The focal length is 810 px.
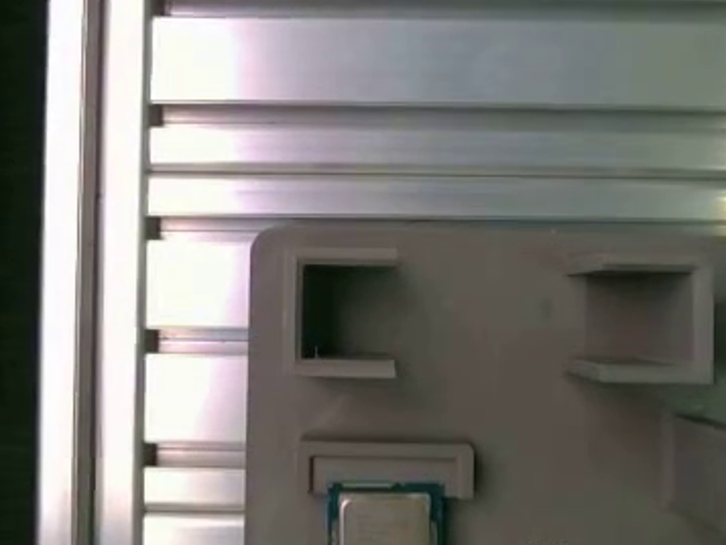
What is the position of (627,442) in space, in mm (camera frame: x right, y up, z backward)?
(90, -58, -279)

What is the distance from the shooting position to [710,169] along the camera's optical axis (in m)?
0.290

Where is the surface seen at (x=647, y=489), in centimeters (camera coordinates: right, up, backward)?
(9.7, -7.4, -27.8)

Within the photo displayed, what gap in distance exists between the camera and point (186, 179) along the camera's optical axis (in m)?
0.284

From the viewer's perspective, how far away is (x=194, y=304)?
0.926ft

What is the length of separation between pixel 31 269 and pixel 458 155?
1.003 meters

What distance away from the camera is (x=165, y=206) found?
0.283m

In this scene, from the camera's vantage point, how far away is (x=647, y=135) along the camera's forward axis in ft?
0.952

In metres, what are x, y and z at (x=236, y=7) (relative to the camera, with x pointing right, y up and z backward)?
(-0.046, 0.096, -0.288)

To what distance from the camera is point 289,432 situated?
10.81 inches

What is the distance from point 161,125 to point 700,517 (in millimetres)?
223

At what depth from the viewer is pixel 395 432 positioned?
27.6cm

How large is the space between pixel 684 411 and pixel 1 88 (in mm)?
1132

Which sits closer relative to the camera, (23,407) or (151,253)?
(151,253)

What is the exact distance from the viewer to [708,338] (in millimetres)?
241

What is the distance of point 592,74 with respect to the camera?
11.38 inches

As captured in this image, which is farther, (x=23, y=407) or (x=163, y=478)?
(x=23, y=407)

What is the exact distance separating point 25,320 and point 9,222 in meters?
0.145

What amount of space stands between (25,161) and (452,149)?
3.345 ft

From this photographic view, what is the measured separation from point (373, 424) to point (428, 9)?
148 mm
